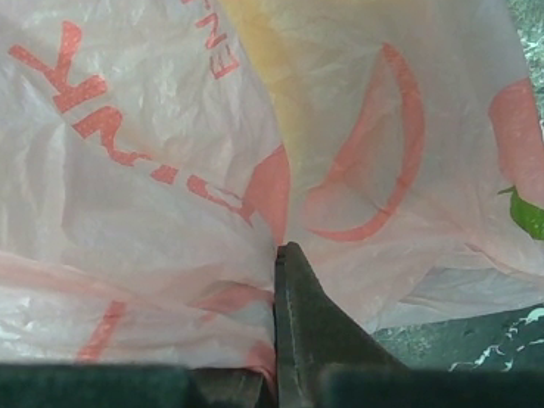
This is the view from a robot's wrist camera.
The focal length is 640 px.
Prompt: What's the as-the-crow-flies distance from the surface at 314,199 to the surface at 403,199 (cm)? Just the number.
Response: 3.1

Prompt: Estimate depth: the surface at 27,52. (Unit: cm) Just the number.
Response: 19.4

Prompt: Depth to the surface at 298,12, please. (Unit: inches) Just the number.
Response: 7.8

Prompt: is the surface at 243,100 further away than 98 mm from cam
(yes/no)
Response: yes

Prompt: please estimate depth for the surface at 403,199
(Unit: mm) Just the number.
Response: 199

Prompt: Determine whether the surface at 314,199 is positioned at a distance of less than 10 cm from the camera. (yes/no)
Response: no

